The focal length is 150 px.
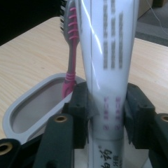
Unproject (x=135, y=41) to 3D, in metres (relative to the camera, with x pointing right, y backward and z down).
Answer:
(0.125, -0.364, -0.103)

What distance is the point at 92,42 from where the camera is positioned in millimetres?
81

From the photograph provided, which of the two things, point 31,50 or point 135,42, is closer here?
point 135,42

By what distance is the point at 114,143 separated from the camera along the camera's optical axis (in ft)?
0.298

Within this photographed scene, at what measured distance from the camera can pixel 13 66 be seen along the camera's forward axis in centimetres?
36.1

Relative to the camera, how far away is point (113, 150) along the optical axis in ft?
0.301

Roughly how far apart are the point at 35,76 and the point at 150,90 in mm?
230

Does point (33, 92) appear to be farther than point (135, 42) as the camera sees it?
No

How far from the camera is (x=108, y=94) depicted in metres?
0.086

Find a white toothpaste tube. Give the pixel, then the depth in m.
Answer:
(106,66), 0.083 m

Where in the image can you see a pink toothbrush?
(70, 52)

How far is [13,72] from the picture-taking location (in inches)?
13.66

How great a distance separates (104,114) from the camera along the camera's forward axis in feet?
0.289

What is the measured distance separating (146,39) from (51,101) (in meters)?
1.529

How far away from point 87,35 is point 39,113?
10.3 cm

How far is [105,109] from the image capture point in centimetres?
8.7

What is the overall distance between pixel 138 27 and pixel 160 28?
221 millimetres

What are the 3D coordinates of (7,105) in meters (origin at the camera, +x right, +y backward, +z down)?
(-0.141, -0.286, 0.039)
